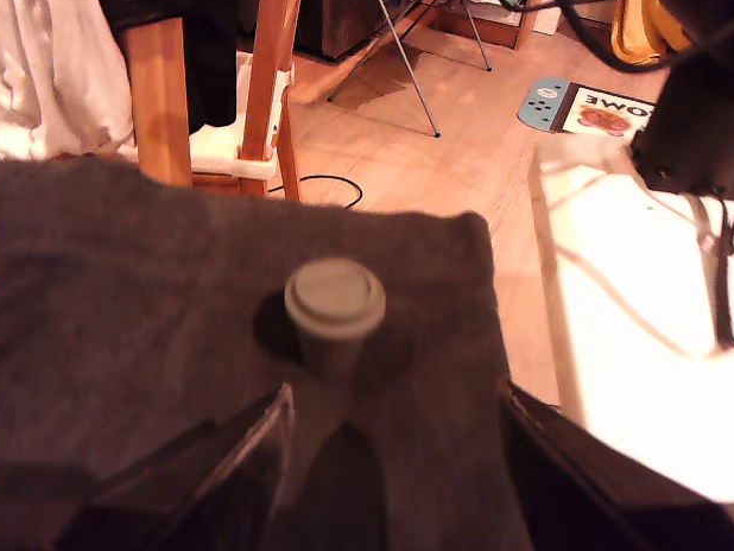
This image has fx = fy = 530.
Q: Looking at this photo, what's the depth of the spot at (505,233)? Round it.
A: 1.46 meters
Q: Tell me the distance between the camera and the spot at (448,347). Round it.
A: 0.21 meters
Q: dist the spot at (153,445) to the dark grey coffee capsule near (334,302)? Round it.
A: 0.08 meters
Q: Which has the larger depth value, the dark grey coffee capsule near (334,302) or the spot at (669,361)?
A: the spot at (669,361)
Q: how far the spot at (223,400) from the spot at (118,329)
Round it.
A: 0.05 meters
